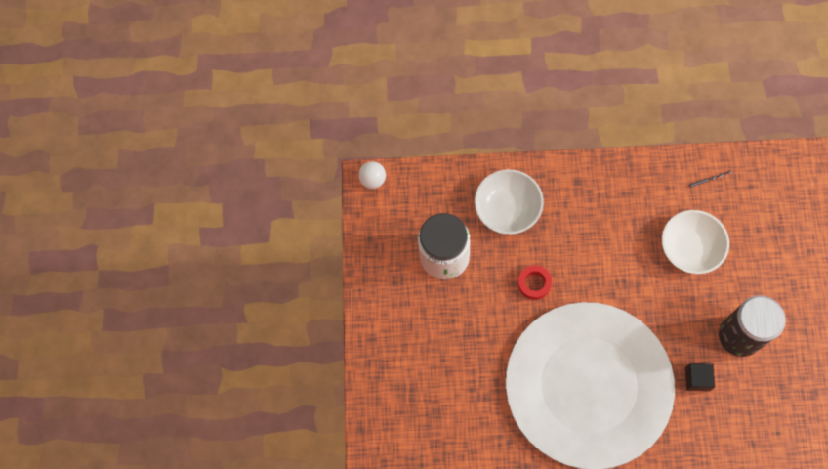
Tell me if the block at <700, 377> is beyond 0.7 m from the camera.
[A] Yes [B] No
[A]

How far is the bowl at <509, 201> from me, looking through this camera?
[A] 1.63 m [B] 0.74 m
[A]

Tell me if the can at <752, 325> is beyond 3 m from the camera.
[A] Yes [B] No
[B]

From the camera, how far is the spot at pixel <186, 290>?
[A] 0.29 m [B] 2.53 m [C] 0.59 m [D] 1.22 m
[B]

Who is nearer to the camera, the spot at pixel <528, 375> or the spot at pixel <493, 147>?
[A] the spot at pixel <528, 375> [B] the spot at pixel <493, 147>
[A]

